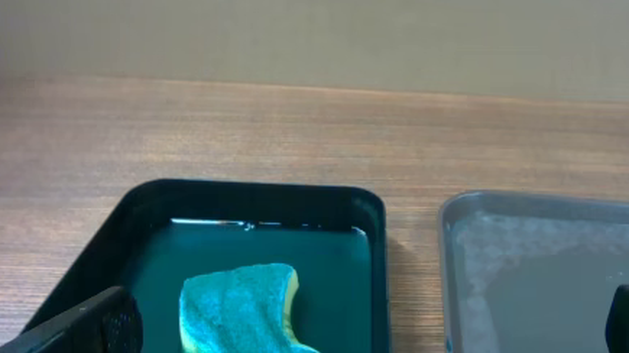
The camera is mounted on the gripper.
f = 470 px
Query: how much further does the gripper need to advance to be level with the grey tray at (x=542, y=252)
Answer in a sentence.
Result: The remaining forward travel before the fingers are even with the grey tray at (x=542, y=252) is 22.0 cm.
Query: How close are the fingertips to the glossy black tray at (x=187, y=229), distance-wise? Answer in a sentence.
Result: The glossy black tray at (x=187, y=229) lies roughly 29.8 cm from the fingertips.
Query: Where is the grey tray at (x=542, y=252) left-right relative to the gripper fingers, and how far? Answer in a sentence.
Result: The lateral shift required before the jaws line up with the grey tray at (x=542, y=252) is 13.0 cm to the right.
